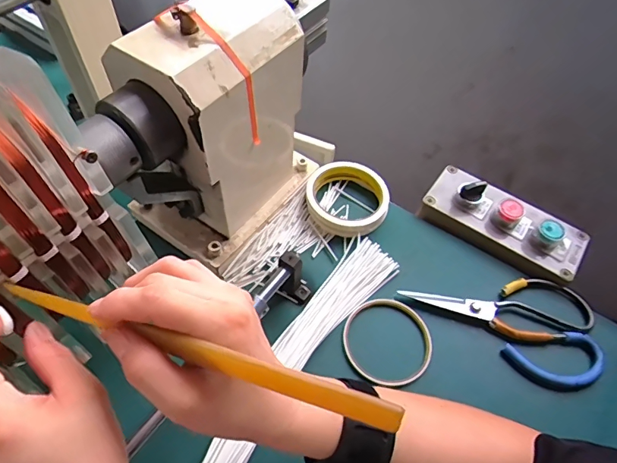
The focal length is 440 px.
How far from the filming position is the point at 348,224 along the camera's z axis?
467 mm

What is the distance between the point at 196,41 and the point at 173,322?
0.707 feet

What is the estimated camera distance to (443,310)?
1.423 ft

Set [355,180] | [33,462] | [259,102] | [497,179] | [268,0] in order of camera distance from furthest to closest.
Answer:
[497,179] > [355,180] > [259,102] > [268,0] > [33,462]

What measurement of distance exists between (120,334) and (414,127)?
1.223 meters

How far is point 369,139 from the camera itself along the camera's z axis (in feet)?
4.949

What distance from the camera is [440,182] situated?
52.3 centimetres

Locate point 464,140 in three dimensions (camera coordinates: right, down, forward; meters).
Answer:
(0.439, -0.254, 1.221)

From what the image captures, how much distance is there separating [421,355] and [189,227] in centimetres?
26.6

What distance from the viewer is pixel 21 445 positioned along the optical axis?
19.1 cm

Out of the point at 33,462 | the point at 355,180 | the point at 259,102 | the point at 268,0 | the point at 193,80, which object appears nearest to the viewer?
the point at 33,462

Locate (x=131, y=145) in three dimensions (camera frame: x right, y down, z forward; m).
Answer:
(-0.126, -0.061, 0.311)

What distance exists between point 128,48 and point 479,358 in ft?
1.319

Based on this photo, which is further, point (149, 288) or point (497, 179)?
point (497, 179)

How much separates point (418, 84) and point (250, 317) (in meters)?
1.079

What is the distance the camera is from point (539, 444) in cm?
29.0

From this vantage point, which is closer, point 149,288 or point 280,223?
point 149,288

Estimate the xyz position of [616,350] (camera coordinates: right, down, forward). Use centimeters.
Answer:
(29.4, 11.4, 41.6)

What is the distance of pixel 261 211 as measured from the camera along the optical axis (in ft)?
1.566

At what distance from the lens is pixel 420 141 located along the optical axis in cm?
134.4

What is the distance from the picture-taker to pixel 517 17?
613 millimetres

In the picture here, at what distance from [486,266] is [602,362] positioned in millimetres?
138

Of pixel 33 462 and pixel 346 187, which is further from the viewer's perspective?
pixel 346 187
